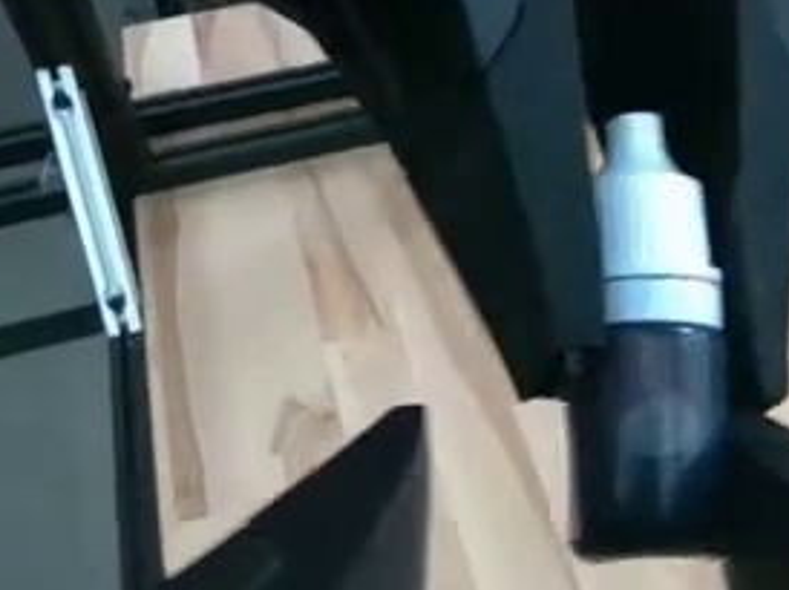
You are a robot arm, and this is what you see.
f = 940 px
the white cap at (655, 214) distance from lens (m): 0.098
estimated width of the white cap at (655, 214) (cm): 1.2
